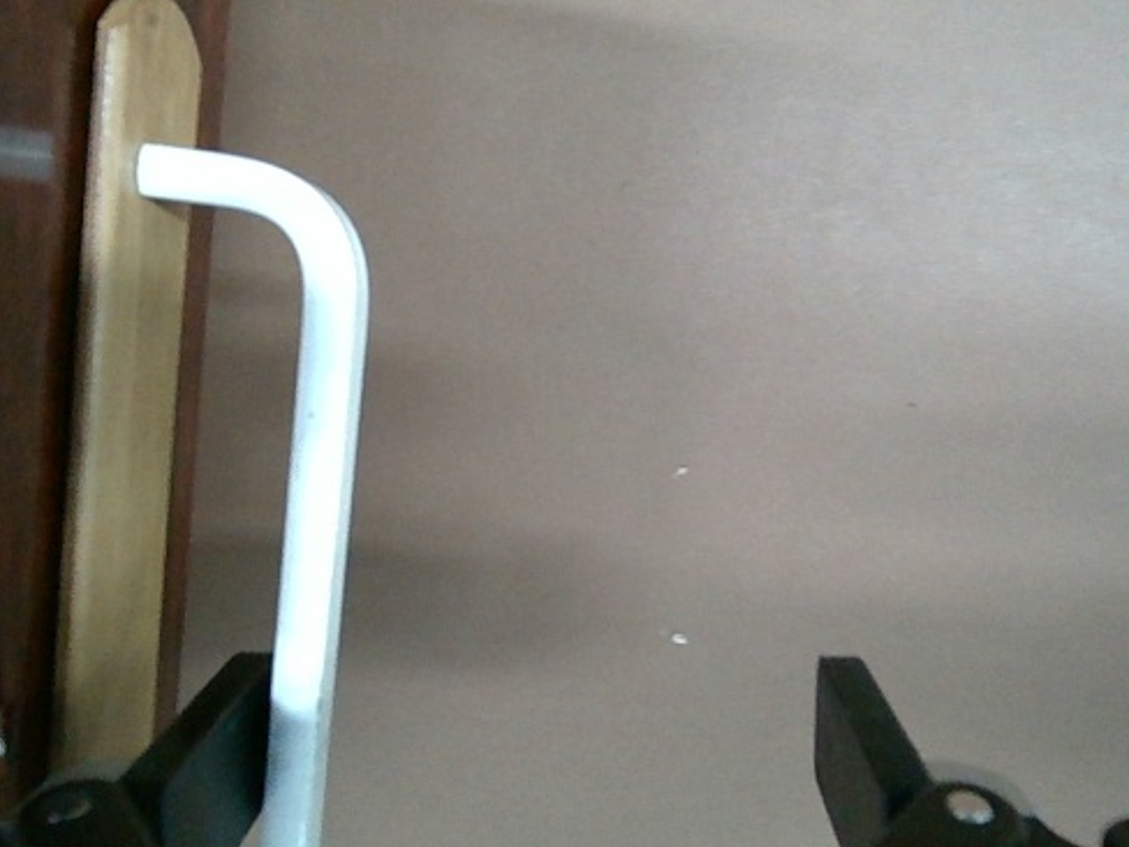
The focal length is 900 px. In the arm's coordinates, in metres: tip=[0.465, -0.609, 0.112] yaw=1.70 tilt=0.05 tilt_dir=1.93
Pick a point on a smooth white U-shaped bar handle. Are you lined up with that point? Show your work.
Smooth white U-shaped bar handle: at (176, 174)
Spot straight below the gripper: (557, 531)
Offset right in the picture ≈ -0.053 m
Offset up in the picture ≈ 0.093 m
Picture right, in the arm's axes = (cos(yaw), sin(yaw)) = (cos(1.70), sin(1.70)) = (-0.129, 0.992)
Picture up, in the arm's axes = (-sin(yaw), cos(yaw)) = (-0.992, -0.129)
Move = offset right × picture right + offset up × picture up = -0.053 × (-0.129, 0.992) + 0.093 × (-0.992, -0.129) = (-0.085, -0.065) m
Goal = tip + move = (0.465, -0.609) + (-0.085, -0.065) = (0.380, -0.674) m
Distance to move = √((-0.085)² + (-0.065)²) = 0.107 m
Lined up (within 0.02 m)? 0.107 ≥ 0.02, so no
